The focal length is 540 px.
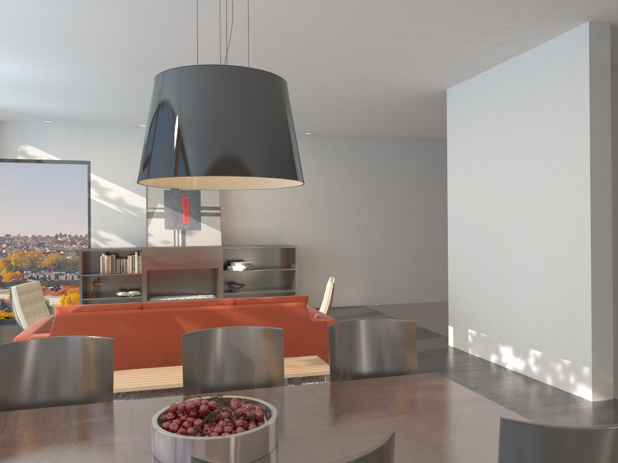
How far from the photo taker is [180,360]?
444 cm

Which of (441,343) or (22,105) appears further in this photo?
(22,105)

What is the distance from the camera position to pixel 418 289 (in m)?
10.3

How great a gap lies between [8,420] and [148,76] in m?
4.59

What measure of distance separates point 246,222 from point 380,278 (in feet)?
9.03

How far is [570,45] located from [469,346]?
11.0ft

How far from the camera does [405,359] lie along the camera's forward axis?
9.08ft

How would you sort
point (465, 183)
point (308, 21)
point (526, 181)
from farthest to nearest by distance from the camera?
point (465, 183), point (526, 181), point (308, 21)

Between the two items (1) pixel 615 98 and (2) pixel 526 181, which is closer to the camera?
(2) pixel 526 181

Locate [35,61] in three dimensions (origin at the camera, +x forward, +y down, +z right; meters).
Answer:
(5.39, -1.66, -2.75)

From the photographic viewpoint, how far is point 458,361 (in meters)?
5.78

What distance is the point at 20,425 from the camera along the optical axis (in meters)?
2.01

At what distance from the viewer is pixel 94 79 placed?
6027 mm

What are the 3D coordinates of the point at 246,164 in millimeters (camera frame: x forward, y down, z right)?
(1597, -185, -186)

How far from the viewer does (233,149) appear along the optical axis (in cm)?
159

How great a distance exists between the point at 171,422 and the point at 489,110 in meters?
4.99

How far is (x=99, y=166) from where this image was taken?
8739 mm

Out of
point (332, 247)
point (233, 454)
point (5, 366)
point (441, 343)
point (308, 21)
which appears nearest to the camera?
point (233, 454)

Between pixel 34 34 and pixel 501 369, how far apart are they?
17.7ft

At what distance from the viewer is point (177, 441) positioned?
1.65m

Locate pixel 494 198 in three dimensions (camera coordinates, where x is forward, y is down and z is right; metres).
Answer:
(5.67, -0.30, 1.97)

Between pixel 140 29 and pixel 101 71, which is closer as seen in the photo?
pixel 140 29

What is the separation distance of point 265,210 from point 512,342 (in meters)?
5.18
